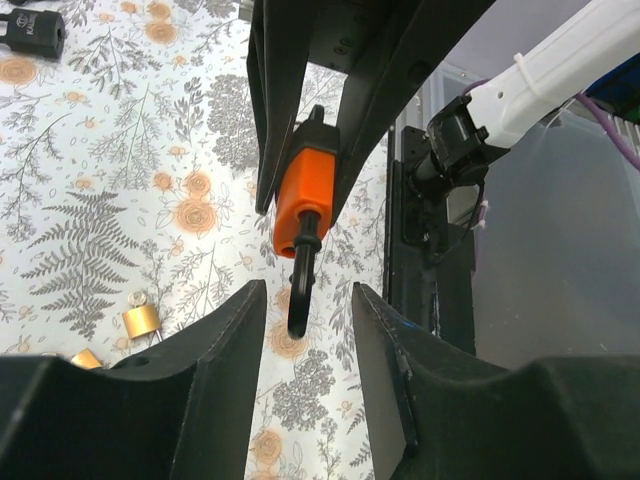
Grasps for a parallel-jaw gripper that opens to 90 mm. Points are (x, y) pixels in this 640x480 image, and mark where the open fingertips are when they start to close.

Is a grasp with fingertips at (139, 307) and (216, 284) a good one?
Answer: No

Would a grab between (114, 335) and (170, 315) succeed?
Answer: Yes

